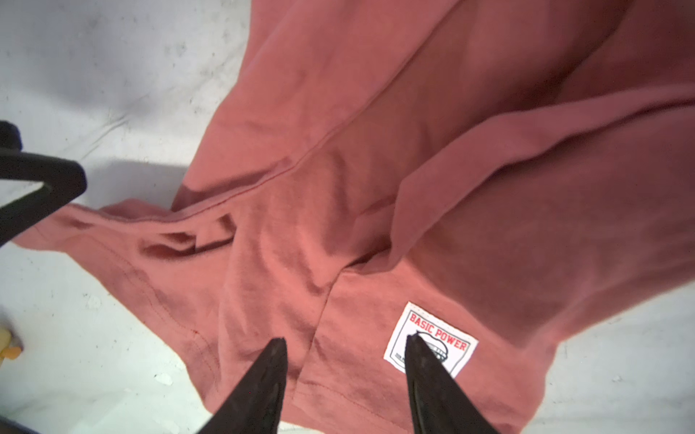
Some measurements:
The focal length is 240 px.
- Find how much the red cloth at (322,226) is above or below the end effector axis, per the wrist camera. A rough figure will do. Say it as you would aloud.
- up eighteen millimetres
- lateral offset of the red cloth from the gripper fingers? A rough figure will do. Say it as you would aloud.
- left thirteen millimetres
- In the approach direction, what's the distance between the fingertips and the red cloth? A rough figure will do. Say it as you would aloud.
- sixty-one millimetres
